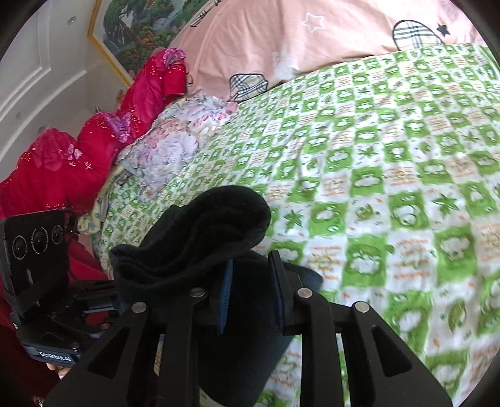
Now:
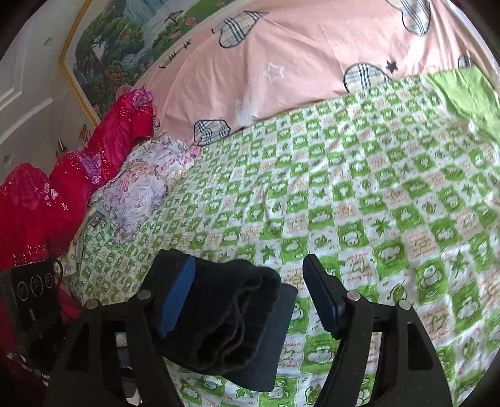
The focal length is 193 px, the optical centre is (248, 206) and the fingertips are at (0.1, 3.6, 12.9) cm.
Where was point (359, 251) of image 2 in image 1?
[415, 236]
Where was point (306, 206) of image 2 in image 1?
[349, 164]
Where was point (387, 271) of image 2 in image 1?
[449, 274]
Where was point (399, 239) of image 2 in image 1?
[469, 227]
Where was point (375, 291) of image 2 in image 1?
[429, 301]
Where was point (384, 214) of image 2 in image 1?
[449, 189]
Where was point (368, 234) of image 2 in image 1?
[429, 212]
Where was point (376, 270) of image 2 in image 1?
[435, 269]
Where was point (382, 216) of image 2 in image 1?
[447, 190]
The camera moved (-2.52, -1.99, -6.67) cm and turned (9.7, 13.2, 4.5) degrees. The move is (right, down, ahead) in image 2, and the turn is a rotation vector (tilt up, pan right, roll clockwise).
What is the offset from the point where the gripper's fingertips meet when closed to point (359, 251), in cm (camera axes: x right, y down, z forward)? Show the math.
Same point in image 1: (415, 236)
Lens distortion: too large to triangulate
Depth ~ 19.4 cm
Right of the camera ~ 13.0 cm
Down from the camera ~ 5.3 cm
From the fingertips = (right, down, depth) - fingertips = (13.0, 5.3, 19.4) - (0.1, 3.6, 12.9) = (12.9, 1.7, 6.5) cm
Between the fingers? no
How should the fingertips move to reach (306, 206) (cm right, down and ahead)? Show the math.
Same point in image 1: (349, 164)
Lens distortion: too large to triangulate
Depth ~ 30.3 cm
Right of the camera ~ 9.4 cm
Down from the camera ~ 0.0 cm
From the fingertips = (right, down, depth) - fingertips = (9.4, 0.0, 30.3) - (0.1, 3.6, 12.9) = (9.3, -3.6, 17.4) cm
Between the fingers? no
